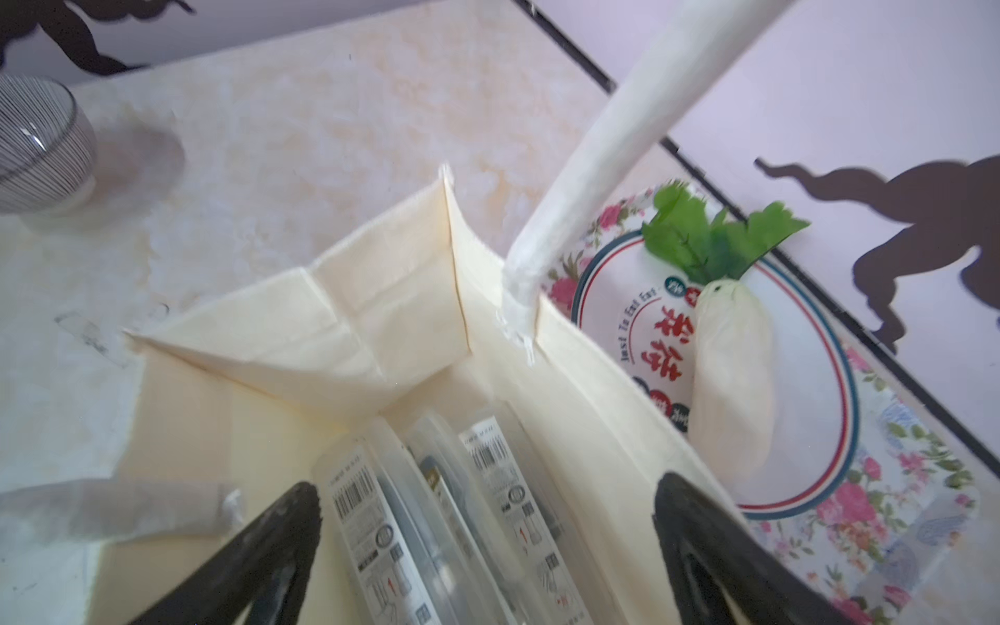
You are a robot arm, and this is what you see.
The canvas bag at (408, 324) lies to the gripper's left.
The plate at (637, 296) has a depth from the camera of 282 mm.
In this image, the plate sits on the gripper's right.
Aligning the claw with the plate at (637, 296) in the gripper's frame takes 119 mm to the right and 35 mm down.
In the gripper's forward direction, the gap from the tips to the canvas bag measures 90 mm.
